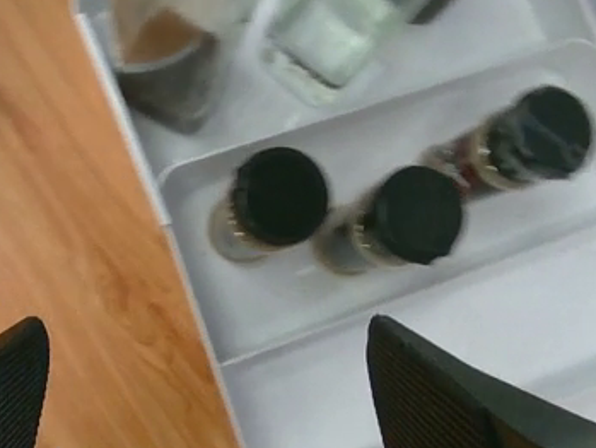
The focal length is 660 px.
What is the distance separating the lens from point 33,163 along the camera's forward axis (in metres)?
0.351

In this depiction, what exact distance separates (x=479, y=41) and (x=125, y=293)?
26.1 cm

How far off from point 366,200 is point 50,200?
0.174 meters

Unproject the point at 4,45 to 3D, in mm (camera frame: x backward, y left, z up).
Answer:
(-356, 164, 100)

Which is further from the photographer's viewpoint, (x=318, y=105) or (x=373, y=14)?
(x=318, y=105)

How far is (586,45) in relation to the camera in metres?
0.397

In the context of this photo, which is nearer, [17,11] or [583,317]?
[17,11]

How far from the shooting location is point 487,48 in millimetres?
424

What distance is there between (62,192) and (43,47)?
0.275ft

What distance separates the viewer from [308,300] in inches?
14.63

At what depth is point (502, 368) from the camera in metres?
0.393

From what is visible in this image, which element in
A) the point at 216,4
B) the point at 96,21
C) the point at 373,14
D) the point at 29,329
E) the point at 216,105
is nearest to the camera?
the point at 29,329

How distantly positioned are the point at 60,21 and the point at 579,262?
0.334 meters

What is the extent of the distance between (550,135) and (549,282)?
0.447 feet

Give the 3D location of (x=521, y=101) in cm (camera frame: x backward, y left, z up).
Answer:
(-29.9, -9.4, 5.2)

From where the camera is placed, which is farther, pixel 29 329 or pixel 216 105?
pixel 216 105

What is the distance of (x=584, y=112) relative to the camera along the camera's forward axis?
307mm

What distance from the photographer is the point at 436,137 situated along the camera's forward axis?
404 mm

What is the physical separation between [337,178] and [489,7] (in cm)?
14.9

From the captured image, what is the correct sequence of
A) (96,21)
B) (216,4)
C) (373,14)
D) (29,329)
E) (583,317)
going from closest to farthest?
(29,329) → (216,4) → (373,14) → (96,21) → (583,317)

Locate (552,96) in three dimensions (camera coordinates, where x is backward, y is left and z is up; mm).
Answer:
(-302, -108, 55)

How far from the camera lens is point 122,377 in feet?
1.134

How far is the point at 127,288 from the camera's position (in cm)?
35.3
